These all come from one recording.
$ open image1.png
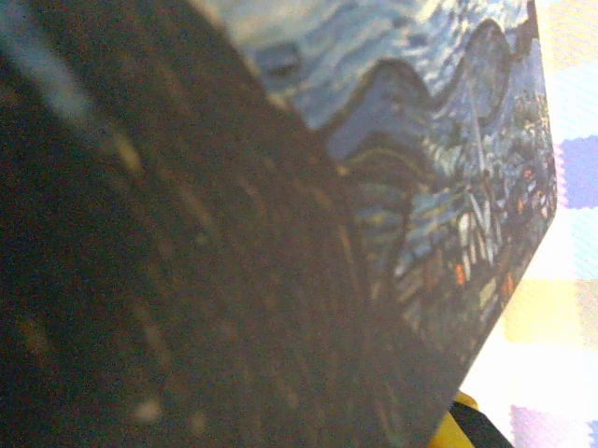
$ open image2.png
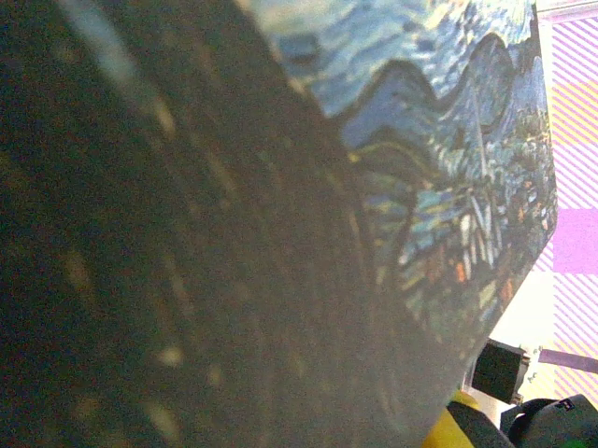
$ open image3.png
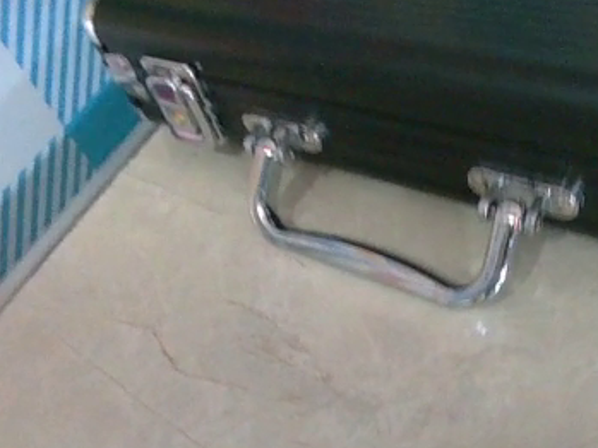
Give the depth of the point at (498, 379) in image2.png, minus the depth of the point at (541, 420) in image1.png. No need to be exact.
-13 inches

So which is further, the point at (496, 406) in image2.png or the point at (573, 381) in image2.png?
the point at (573, 381) in image2.png

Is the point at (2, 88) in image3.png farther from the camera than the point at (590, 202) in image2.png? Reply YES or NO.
NO

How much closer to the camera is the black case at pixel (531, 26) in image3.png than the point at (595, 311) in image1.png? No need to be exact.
10 inches

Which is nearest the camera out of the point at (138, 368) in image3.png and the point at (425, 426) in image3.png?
the point at (425, 426) in image3.png

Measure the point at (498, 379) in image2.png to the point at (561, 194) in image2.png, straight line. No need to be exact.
18 inches

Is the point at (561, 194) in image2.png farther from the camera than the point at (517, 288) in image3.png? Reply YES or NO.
YES

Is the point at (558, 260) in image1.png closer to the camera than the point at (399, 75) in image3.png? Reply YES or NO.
NO

